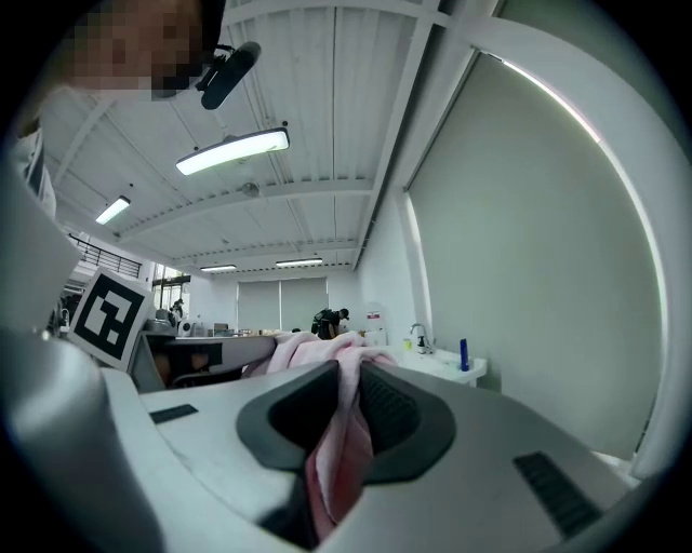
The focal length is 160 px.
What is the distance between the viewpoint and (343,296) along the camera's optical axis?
5.055 m

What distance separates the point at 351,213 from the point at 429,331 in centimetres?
234.4

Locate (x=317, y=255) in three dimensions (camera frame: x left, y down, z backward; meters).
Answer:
(0.864, -0.730, -4.480)

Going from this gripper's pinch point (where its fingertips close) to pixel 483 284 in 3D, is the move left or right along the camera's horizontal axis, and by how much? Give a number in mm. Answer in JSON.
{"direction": "right", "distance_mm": 841}

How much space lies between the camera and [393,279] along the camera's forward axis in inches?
81.42

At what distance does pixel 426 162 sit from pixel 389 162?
641 mm

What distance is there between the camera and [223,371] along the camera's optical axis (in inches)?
4.30

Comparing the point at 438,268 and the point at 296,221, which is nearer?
the point at 438,268

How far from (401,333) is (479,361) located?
3.708 feet

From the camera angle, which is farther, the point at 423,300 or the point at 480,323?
the point at 423,300

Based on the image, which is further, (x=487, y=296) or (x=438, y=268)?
(x=438, y=268)

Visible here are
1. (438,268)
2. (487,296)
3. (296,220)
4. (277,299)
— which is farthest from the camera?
(277,299)

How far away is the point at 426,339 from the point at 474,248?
2.495 ft

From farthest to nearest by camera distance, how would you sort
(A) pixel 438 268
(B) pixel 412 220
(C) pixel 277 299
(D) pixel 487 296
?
(C) pixel 277 299 > (B) pixel 412 220 > (A) pixel 438 268 > (D) pixel 487 296

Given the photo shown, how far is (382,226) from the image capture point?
2409mm

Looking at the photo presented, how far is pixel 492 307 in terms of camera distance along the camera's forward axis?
0.766 meters

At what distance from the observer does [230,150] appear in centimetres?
102.2

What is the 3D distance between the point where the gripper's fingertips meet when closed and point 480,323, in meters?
1.154

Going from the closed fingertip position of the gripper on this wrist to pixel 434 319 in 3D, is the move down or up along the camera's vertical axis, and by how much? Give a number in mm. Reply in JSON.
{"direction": "down", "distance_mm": 301}

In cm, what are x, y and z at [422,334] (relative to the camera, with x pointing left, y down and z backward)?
(-59.5, 42.5, -121.9)

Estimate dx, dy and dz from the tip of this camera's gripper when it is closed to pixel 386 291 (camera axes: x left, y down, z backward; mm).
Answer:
(-572, 88, -2267)

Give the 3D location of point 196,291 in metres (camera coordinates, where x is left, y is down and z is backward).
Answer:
(5.100, 0.318, -4.312)

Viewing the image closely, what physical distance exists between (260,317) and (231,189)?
4.098 meters

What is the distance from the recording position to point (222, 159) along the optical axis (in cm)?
107.3

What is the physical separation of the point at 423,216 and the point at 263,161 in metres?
1.903

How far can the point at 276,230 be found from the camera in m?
3.137

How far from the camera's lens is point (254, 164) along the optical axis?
5.066 feet
